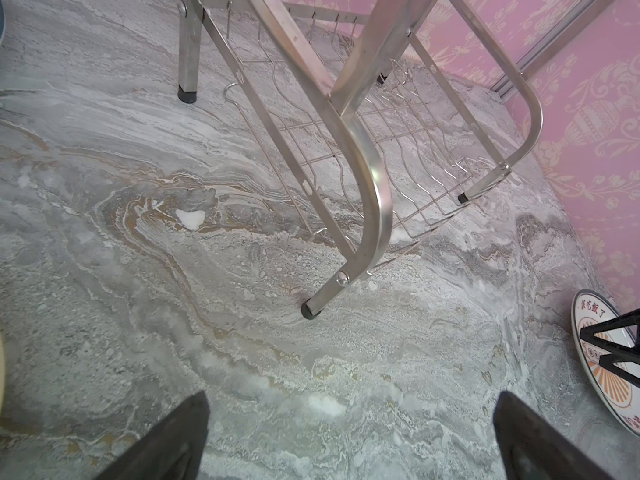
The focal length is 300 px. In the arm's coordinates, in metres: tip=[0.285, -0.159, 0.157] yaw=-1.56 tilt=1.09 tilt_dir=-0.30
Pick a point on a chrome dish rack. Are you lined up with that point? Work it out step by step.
Chrome dish rack: at (317, 85)
Spot straight below the gripper: (246, 418)
Error right in the image: about -0.023 m (measured parallel to the ground, though from here the point appears right of the landing spot)
Error up in the image: about 0.136 m
Image right, in the arm's axes = (cos(yaw), sin(yaw)) = (cos(-1.56), sin(-1.56)) = (0.011, -1.000)
Image up, in the arm's axes = (-sin(yaw), cos(yaw)) = (1.000, 0.011)
Move = error right * image right + error up * image up = -0.023 * (0.011, -1.000) + 0.136 * (1.000, 0.011) = (0.136, 0.024) m
Target = tip + move = (0.285, -0.159) + (0.136, 0.024) = (0.421, -0.135) m
Distance to move = sqrt(0.136^2 + 0.024^2) = 0.138 m
Lined up (within 0.02 m)? 0.138 >= 0.02, so no
